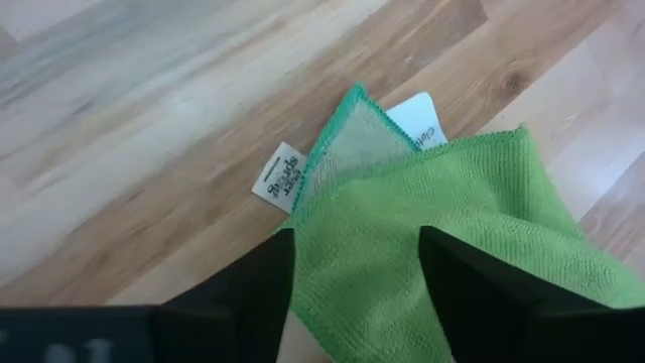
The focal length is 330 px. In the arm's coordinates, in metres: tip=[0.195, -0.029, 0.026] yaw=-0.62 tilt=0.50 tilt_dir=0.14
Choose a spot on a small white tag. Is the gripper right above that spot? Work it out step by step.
Small white tag: at (276, 186)
Going straight down, the gripper lands at: (338, 235)
Error right in the picture ~ -0.019 m
Error up in the picture ~ 0.018 m
Picture right, in the arm's axes = (cos(yaw), sin(yaw)) = (cos(-0.62), sin(-0.62)) = (0.814, -0.581)
Picture up, in the arm's axes = (-sin(yaw), cos(yaw)) = (0.581, 0.814)
Move = error right * picture right + error up * picture up = -0.019 * (0.814, -0.581) + 0.018 * (0.581, 0.814) = (-0.005, 0.026) m
New position = tip + move = (0.195, -0.029) + (-0.005, 0.026) = (0.190, -0.003) m
Length of the move = sqrt((-0.005)**2 + 0.026**2) = 0.026 m
Lined up (within 0.02 m)? 0.026 >= 0.02, so no
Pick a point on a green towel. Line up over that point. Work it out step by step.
Green towel: at (469, 187)
Going straight down, the gripper lands at: (338, 235)
Error right in the picture ~ 0.069 m
Error up in the picture ~ 0.017 m
Picture right, in the arm's axes = (cos(yaw), sin(yaw)) = (cos(-0.62), sin(-0.62)) = (0.814, -0.581)
Picture up, in the arm's axes = (-sin(yaw), cos(yaw)) = (0.581, 0.814)
Move = error right * picture right + error up * picture up = 0.069 * (0.814, -0.581) + 0.017 * (0.581, 0.814) = (0.066, -0.026) m
New position = tip + move = (0.195, -0.029) + (0.066, -0.026) = (0.261, -0.055) m
Length of the move = sqrt(0.066**2 + (-0.026)**2) = 0.071 m
Lined up before the move (within 0.02 m)? 0.071 >= 0.02, so no
